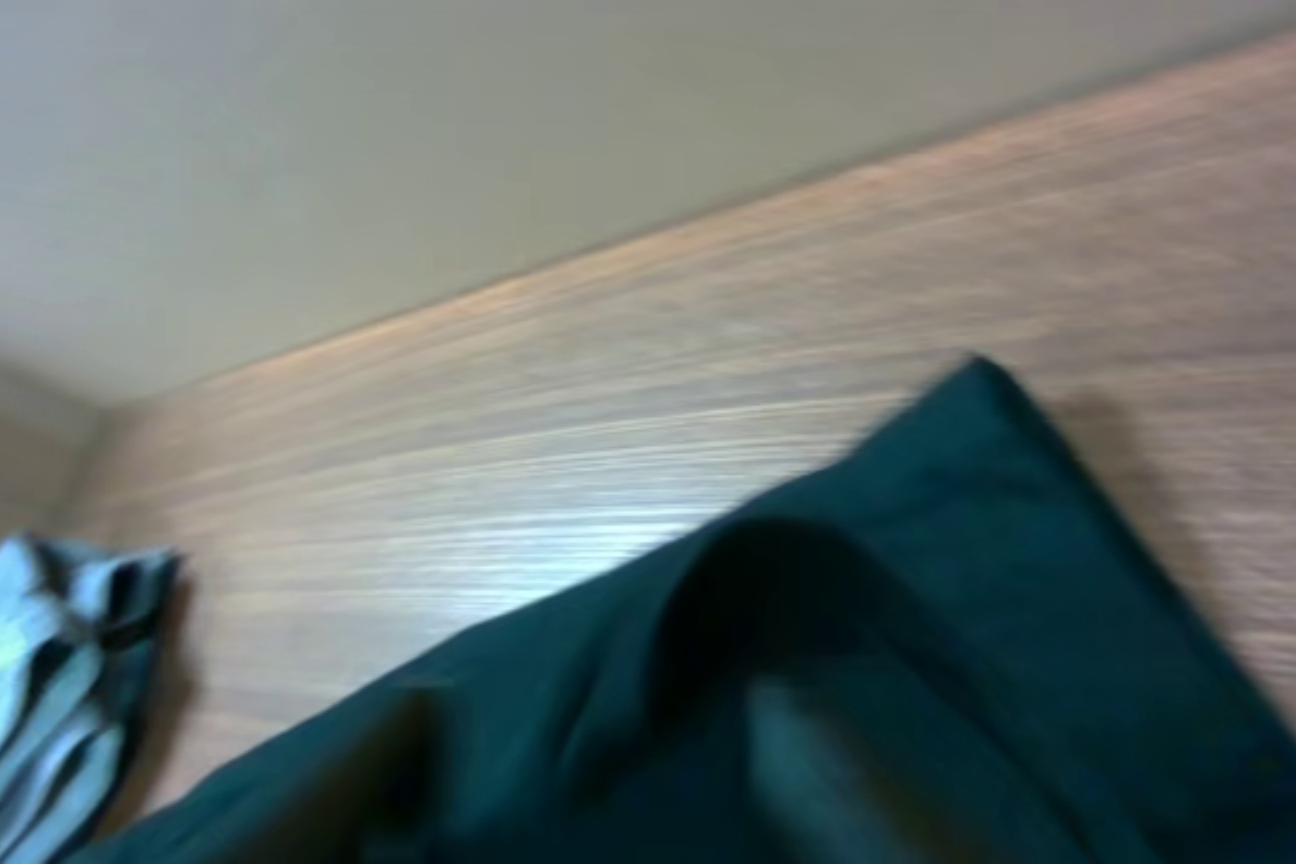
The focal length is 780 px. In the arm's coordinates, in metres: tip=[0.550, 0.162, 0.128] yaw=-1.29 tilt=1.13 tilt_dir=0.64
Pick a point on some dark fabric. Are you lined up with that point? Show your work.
Dark fabric: at (1160, 764)
Where the gripper would land if it went straight down: (937, 824)
Error right in the image: about 0.049 m
Error up in the image: about 0.008 m
Image right, in the arm's axes = (cos(yaw), sin(yaw)) = (cos(-1.29), sin(-1.29)) = (0.277, -0.961)
Image up, in the arm's axes = (-sin(yaw), cos(yaw)) = (0.961, 0.277)
Move = error right * image right + error up * image up = 0.049 * (0.277, -0.961) + 0.008 * (0.961, 0.277) = (0.021, -0.045) m
Goal = tip + move = (0.550, 0.162) + (0.021, -0.045) = (0.571, 0.117) m
Length of the move = sqrt(0.021^2 + (-0.045)^2) = 0.050 m
Lined up (within 0.02 m)? 0.050 >= 0.02, so no
